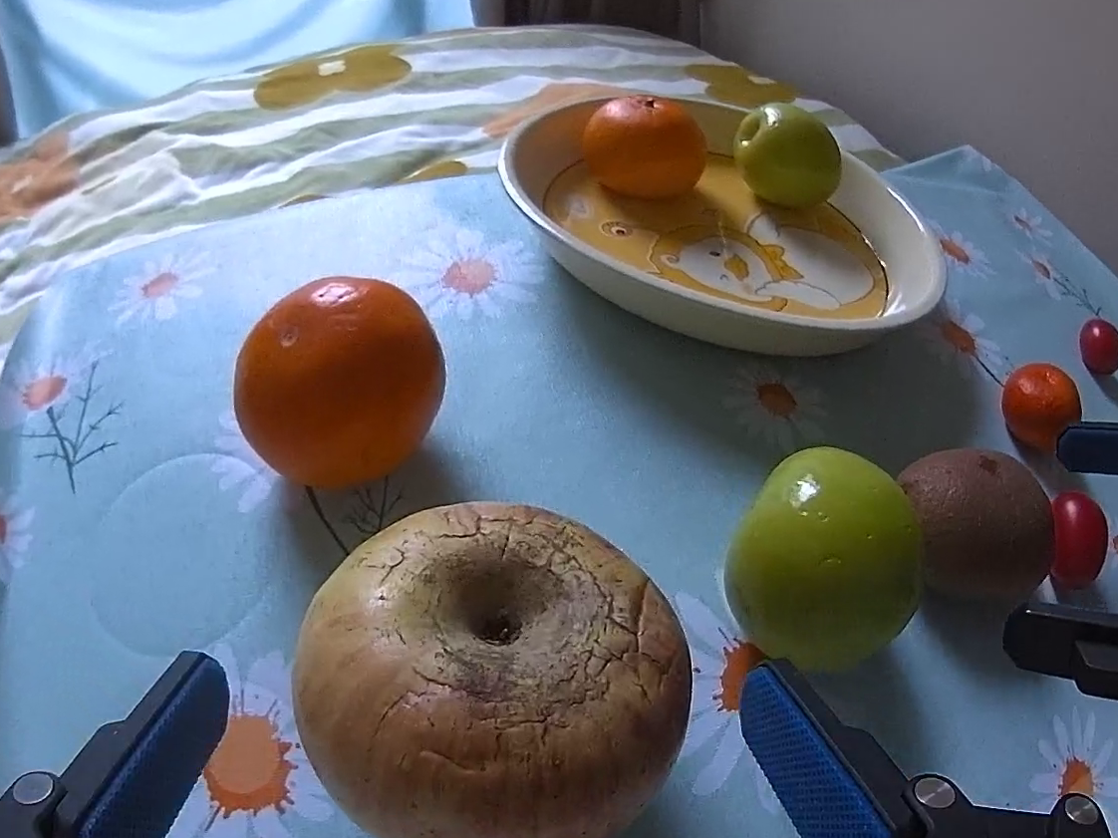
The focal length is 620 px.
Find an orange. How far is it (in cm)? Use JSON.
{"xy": [339, 389], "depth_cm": 14.8}
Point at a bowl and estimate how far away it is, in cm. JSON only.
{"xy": [720, 267], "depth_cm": 23.0}
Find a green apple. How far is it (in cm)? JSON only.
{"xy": [826, 551], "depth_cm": 11.4}
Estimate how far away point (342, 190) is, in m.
0.64
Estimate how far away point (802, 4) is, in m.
0.82
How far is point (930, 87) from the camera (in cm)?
66.0
